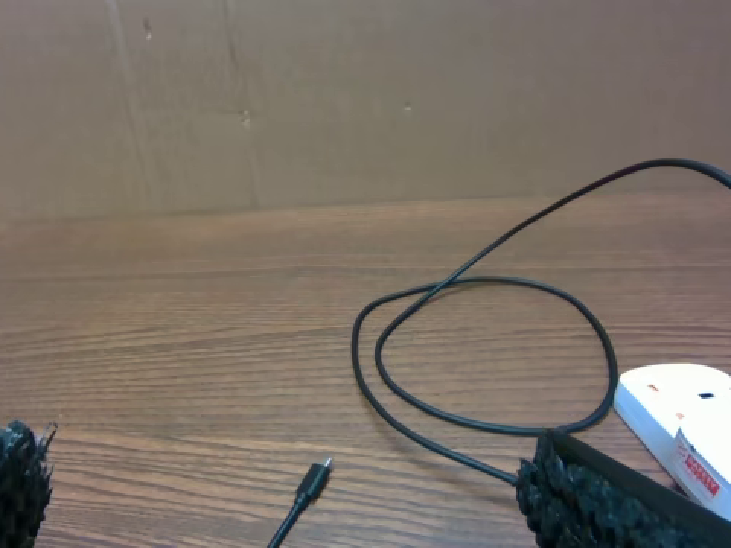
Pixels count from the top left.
Does the gripper lie to the right of the white adapter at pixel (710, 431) in the frame?
A. No B. Yes
A
With a forward move of 2 inches, do the fingertips end up beyond where they'd be level with the white adapter?
A. No B. Yes
A
